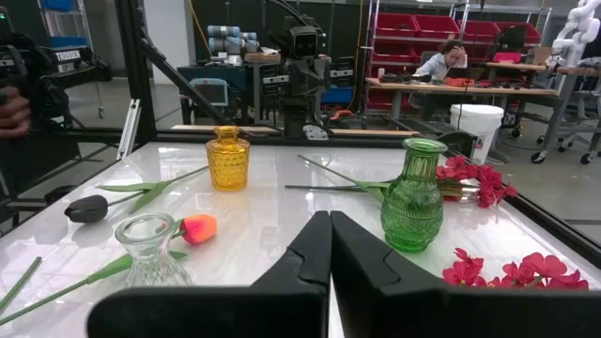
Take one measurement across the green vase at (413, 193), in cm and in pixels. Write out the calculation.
Actual size ≈ 13.6 cm
Edge pixels: (410, 252), (416, 138)
Size in pixels = √((416 − 410)² + (252 − 138)²) = 114 px
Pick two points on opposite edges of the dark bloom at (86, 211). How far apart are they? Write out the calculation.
Actual size ≈ 3.3 cm
Edge pixels: (83, 198), (90, 223)
Size in pixels = √((90 − 83)² + (223 − 198)²) = 26 px
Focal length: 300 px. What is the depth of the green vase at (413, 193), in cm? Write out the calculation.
Distance = focal length × actual size ÷ size in pixels = 300 × 13.6 ÷ 114 = 35.8 cm
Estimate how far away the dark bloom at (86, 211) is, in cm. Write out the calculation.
Distance = focal length × actual size ÷ size in pixels = 300 × 3.3 ÷ 26 = 38.1 cm
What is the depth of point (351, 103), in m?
4.129
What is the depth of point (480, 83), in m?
3.188
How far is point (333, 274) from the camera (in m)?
0.088
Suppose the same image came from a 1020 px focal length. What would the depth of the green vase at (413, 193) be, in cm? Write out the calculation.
Distance = focal length × actual size ÷ size in pixels = 1020 × 13.6 ÷ 114 = 121.7 cm
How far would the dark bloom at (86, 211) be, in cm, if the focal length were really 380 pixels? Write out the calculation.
Distance = focal length × actual size ÷ size in pixels = 380 × 3.3 ÷ 26 = 48.2 cm
